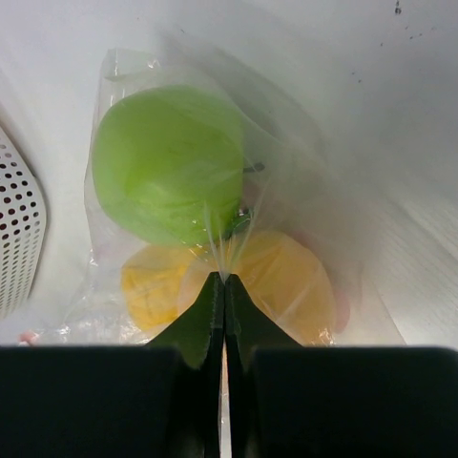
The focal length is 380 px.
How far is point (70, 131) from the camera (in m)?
0.321
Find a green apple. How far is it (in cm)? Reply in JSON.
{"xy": [169, 159], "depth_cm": 15.3}
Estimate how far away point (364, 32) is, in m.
0.151
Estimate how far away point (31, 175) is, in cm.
38.8
